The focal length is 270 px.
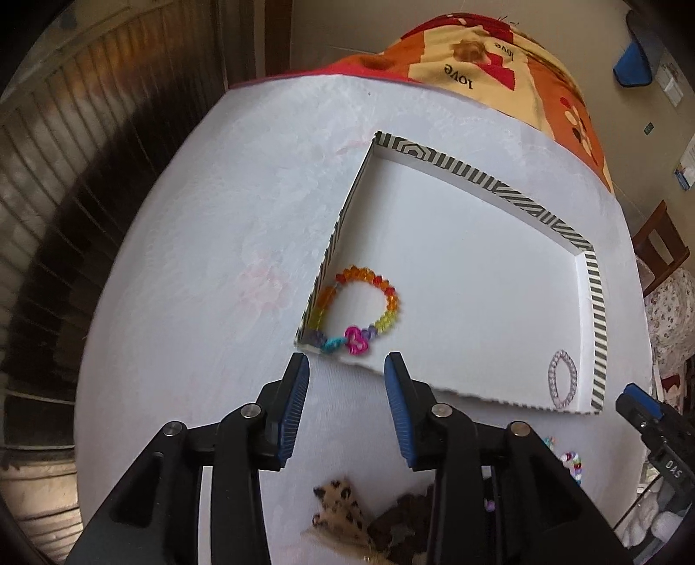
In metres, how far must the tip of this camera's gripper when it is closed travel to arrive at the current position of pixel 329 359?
0.063

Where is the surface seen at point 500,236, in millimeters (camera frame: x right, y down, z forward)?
(172, -62, 261)

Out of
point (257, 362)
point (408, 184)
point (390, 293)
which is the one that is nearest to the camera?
point (257, 362)

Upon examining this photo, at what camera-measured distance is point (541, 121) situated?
0.281 metres

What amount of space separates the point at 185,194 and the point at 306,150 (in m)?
0.139

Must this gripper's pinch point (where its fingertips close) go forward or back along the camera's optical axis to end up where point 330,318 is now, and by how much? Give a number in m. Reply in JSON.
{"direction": "forward", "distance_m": 0.070}

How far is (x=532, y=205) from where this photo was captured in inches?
9.78

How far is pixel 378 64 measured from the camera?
274 mm

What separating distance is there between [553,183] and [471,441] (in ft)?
1.314

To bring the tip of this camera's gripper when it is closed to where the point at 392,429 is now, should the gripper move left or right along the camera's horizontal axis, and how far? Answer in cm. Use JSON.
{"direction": "right", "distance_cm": 3.4}

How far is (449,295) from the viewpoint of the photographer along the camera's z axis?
0.224 metres

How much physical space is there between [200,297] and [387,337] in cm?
15.3

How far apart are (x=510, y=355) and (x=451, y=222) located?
0.145m

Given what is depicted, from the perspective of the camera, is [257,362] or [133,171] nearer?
[257,362]

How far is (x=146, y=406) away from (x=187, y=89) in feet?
1.540

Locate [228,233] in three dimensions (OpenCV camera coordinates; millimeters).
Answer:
(-106, -52, 217)

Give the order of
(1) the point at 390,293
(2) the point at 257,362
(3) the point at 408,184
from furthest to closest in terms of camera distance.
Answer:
(3) the point at 408,184 → (1) the point at 390,293 → (2) the point at 257,362

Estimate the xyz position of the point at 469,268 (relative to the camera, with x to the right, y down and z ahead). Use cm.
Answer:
(11.8, -2.3, 23.9)

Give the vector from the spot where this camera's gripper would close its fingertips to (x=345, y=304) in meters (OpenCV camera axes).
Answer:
(-0.002, -0.025, 0.076)

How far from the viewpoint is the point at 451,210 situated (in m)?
0.261

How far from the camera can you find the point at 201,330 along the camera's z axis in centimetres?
18.4

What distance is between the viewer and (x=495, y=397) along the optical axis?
197mm

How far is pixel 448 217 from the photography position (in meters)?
0.257

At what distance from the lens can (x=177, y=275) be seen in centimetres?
19.6

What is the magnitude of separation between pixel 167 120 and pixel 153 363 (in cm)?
37.8

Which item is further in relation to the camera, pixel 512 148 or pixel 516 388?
pixel 512 148

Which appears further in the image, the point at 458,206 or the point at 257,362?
the point at 458,206
